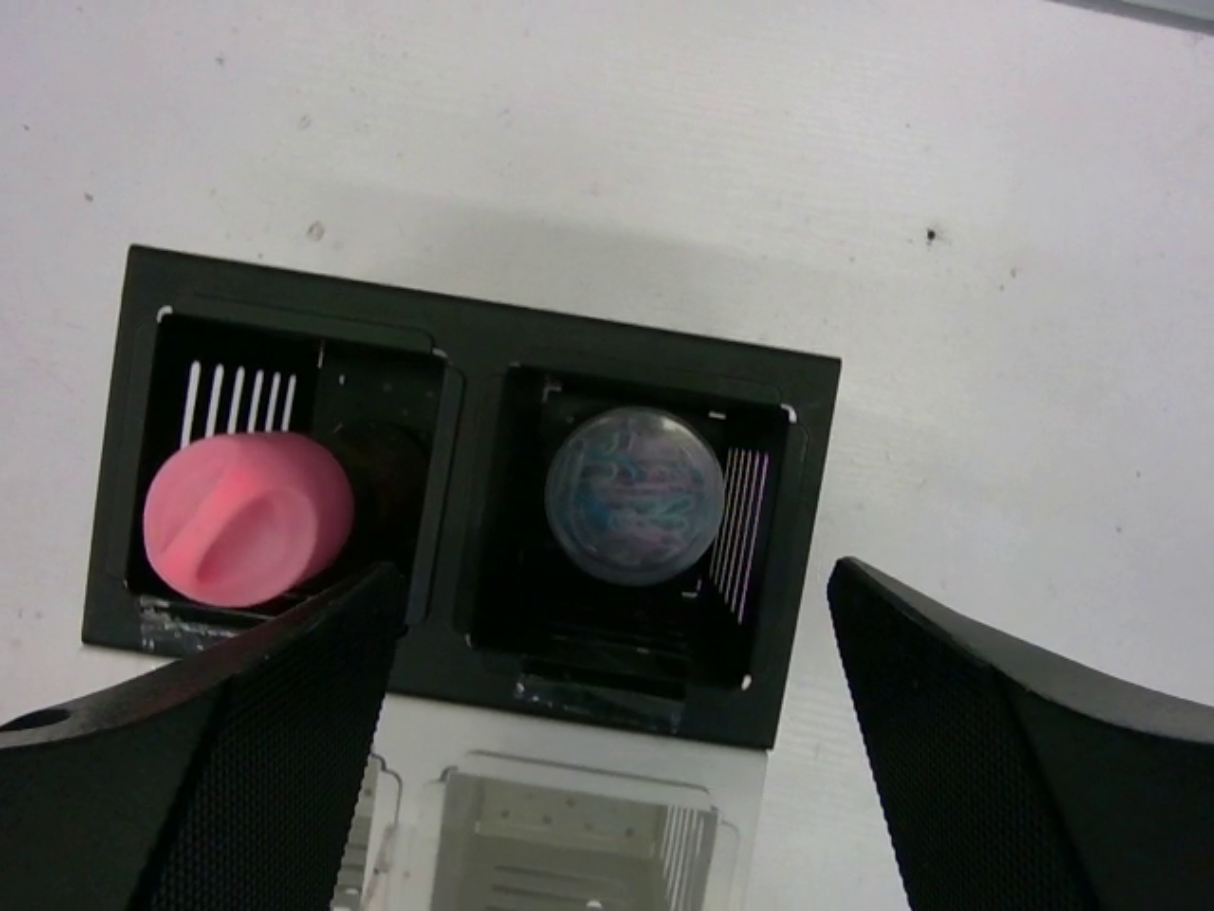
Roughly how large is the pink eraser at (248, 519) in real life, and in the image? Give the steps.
Physical size ≈ 4.1 cm
Edges: (248, 435), (248, 606)
Size in the image = 606 - 435 = 171 px
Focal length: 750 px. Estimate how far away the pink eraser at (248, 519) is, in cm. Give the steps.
Distance = focal length · physical size / size in the image = 750 · 4.1 / 171 = 18.0 cm
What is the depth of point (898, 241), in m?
0.321
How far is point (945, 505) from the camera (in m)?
0.328
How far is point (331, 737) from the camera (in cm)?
11.1
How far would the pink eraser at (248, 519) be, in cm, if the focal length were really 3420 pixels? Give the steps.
Distance = focal length · physical size / size in the image = 3420 · 4.1 / 171 = 82.0 cm
